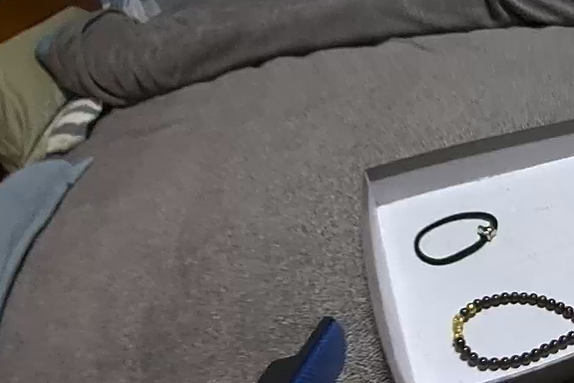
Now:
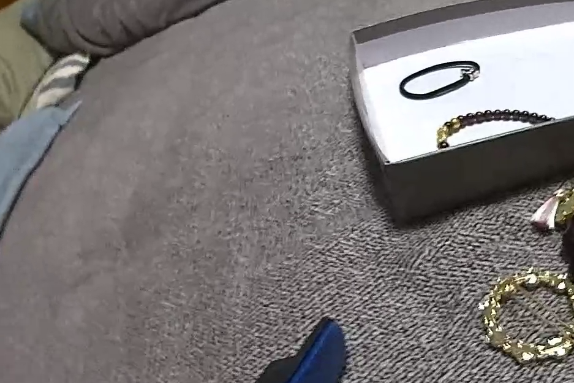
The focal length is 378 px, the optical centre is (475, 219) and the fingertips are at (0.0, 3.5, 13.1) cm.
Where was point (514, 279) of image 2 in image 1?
out of view
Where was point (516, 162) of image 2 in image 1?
out of view
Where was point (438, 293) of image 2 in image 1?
out of view
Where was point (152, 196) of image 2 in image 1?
[165, 326]
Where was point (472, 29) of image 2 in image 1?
[490, 163]
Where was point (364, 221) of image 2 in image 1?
out of view
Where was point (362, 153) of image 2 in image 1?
[377, 333]
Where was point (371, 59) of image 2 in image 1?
[386, 196]
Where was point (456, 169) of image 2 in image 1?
out of view
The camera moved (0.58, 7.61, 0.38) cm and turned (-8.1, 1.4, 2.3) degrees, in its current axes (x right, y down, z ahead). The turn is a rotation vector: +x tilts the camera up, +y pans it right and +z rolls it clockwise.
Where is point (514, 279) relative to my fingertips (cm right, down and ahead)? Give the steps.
Match in image 1: out of view, so can't triangulate
Estimated depth ~ 14.4 cm
Right of the camera = (x - centre x) * depth / focal length = (514 - 475) * 14.4 / 378 = 1.5 cm
Down from the camera = (y - centre y) * depth / focal length = (279 - 219) * 14.4 / 378 = 2.3 cm
Offset = (right, down, depth) - fingertips = (1.5, 2.3, 14.4) - (0.0, 3.5, 13.1) = (1.5, -1.2, 1.3) cm
Would closing now pinch that exact spot? no
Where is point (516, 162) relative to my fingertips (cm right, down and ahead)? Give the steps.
Match in image 1: out of view, so can't triangulate
Estimated depth ~ 16.5 cm
Right of the camera = (x - centre x) * depth / focal length = (516 - 475) * 16.5 / 378 = 1.8 cm
Down from the camera = (y - centre y) * depth / focal length = (162 - 219) * 16.5 / 378 = -2.5 cm
Offset = (right, down, depth) - fingertips = (1.8, -2.5, 16.5) - (0.0, 3.5, 13.1) = (1.8, -6.0, 3.4) cm
Would closing now pinch that exact spot? no
